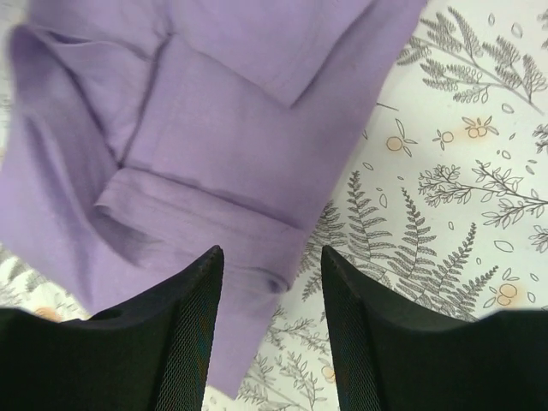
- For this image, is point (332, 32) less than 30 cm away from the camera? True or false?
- True
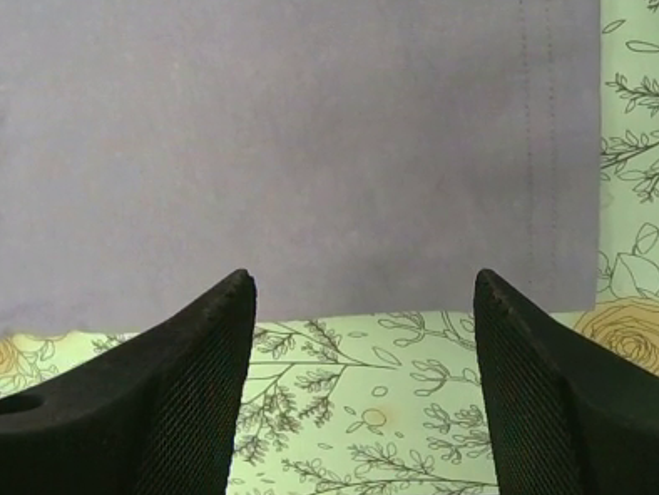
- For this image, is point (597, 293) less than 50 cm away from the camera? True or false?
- True
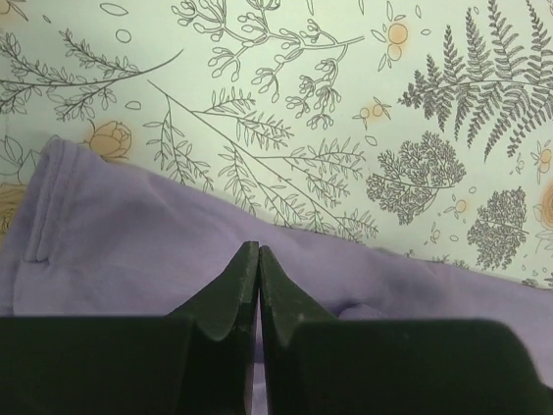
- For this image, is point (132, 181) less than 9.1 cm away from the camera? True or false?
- False
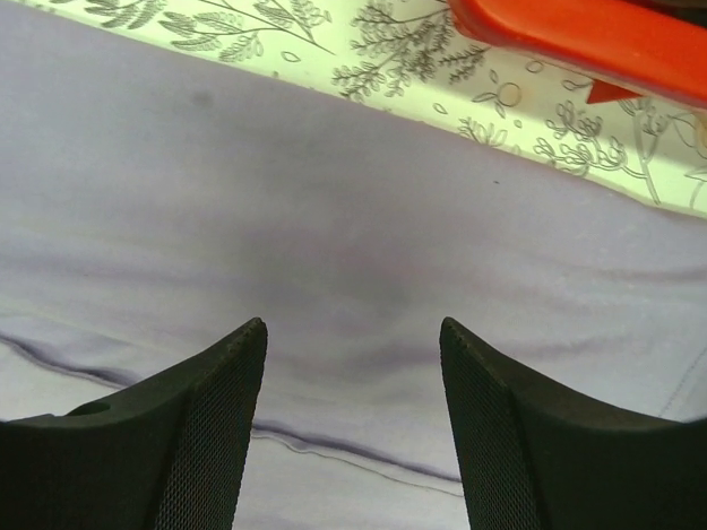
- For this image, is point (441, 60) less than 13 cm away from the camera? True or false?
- False
